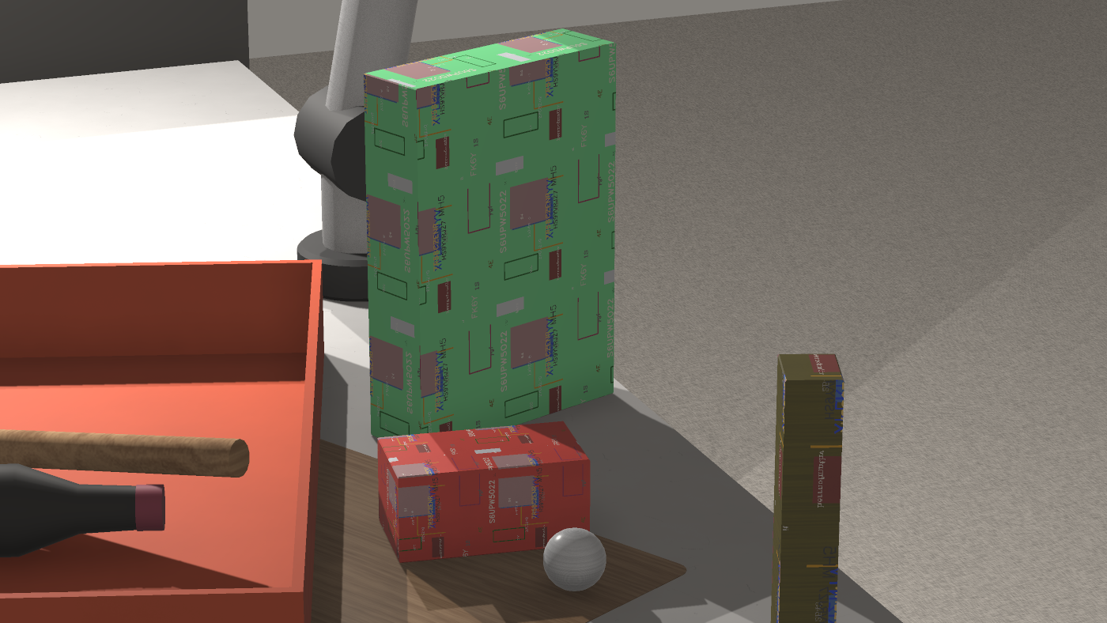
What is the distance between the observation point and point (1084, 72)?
6624 mm

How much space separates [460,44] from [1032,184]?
4.998 ft

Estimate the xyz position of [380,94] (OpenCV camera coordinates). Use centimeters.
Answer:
(-11.7, -14.8, 210.9)

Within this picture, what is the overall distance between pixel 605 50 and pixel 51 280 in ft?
1.525

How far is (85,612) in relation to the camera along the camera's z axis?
1.774 m

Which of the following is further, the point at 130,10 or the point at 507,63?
the point at 130,10

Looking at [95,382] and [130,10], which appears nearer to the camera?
[95,382]

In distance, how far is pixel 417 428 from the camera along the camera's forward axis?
7.101ft

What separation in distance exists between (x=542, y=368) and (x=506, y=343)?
1.73 inches

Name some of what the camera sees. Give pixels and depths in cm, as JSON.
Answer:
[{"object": "ball", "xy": [574, 559], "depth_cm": 193.4}]

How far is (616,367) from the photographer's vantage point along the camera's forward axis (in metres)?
4.928

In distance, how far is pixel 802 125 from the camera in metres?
6.238

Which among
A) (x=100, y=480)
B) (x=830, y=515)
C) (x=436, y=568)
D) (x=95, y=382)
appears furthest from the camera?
(x=95, y=382)

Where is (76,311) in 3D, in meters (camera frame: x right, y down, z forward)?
(-0.360, 0.000, 2.338)

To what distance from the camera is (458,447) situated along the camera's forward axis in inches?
79.71

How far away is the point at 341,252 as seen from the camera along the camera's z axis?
8.152 ft

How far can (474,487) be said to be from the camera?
199.1 centimetres

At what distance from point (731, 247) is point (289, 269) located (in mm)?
3204
